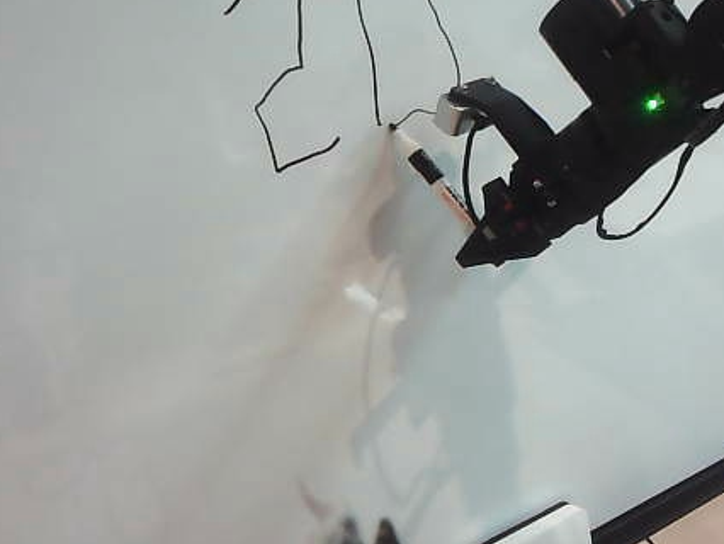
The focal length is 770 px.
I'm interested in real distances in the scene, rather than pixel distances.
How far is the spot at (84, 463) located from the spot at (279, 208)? 216 millimetres
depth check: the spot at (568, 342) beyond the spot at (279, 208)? Yep
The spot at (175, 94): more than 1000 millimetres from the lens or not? Nope
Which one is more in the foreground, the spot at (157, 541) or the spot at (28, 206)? The spot at (28, 206)
